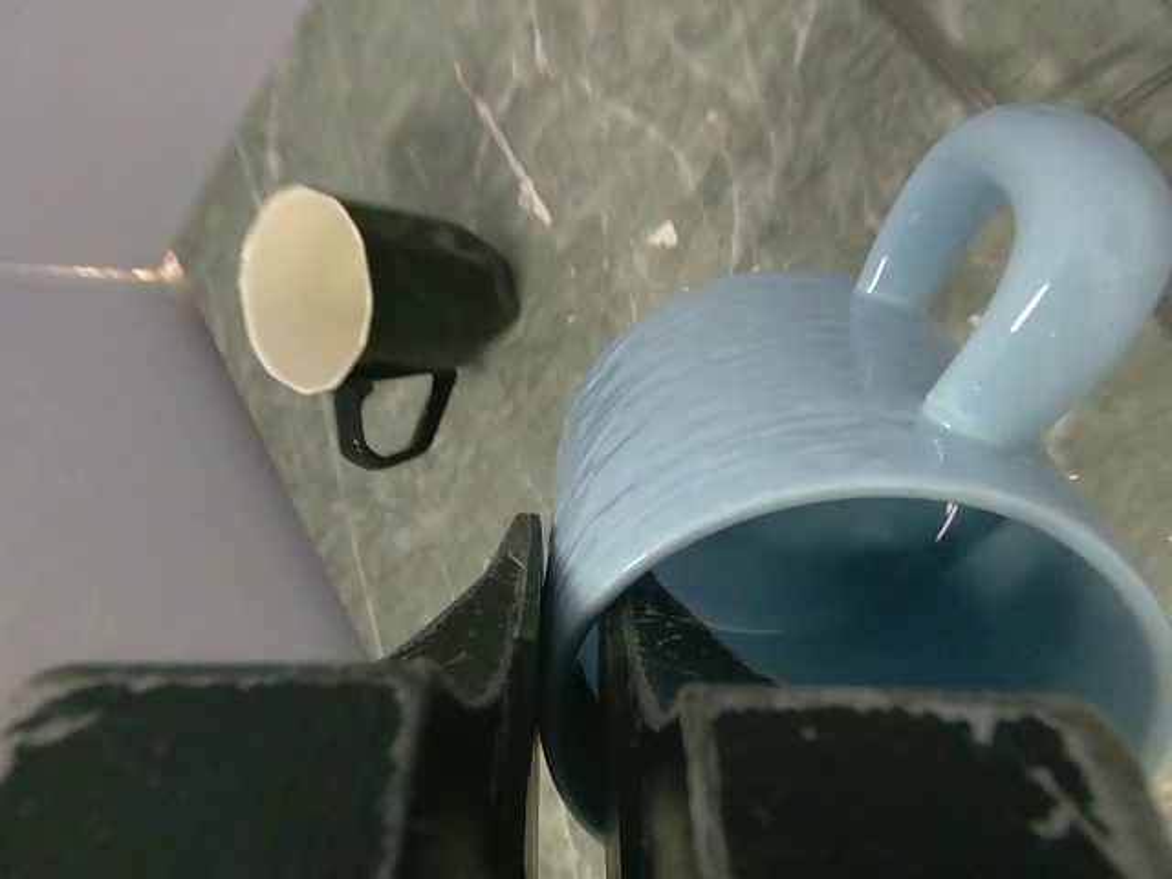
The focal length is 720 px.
Would turning the camera left reduce the error in centring the light blue mug @ <835, 484>?
A: no B: yes

A: no

If the column index for the black mug @ <425, 273> were accidentally copied from the light blue mug @ <835, 484>, would it be too large or too small, with columns numbered left to right?
A: too small B: too large

B: too large

Does reaching the light blue mug @ <835, 484> with the camera take a longer move than reaching the black mug @ <425, 273>?
A: yes B: no

B: no

